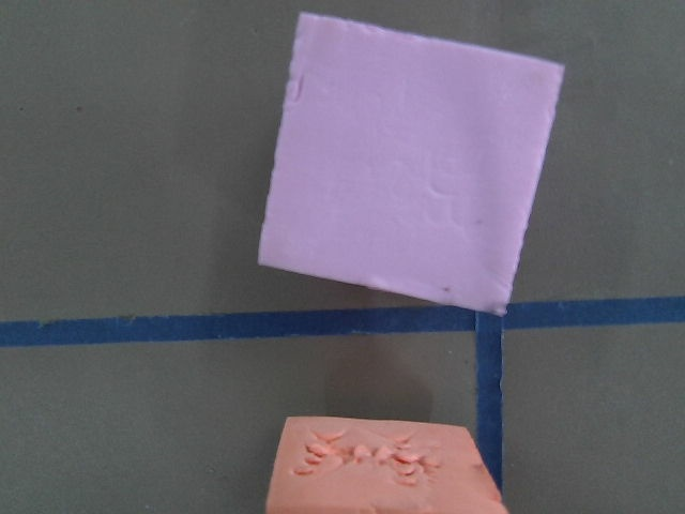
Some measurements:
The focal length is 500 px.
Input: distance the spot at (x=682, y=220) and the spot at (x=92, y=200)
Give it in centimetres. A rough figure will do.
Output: Approximately 21 centimeters
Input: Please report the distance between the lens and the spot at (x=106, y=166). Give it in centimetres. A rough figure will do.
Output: Approximately 18 centimeters
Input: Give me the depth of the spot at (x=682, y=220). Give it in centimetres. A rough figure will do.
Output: Approximately 17 centimeters
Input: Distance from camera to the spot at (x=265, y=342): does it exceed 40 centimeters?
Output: No
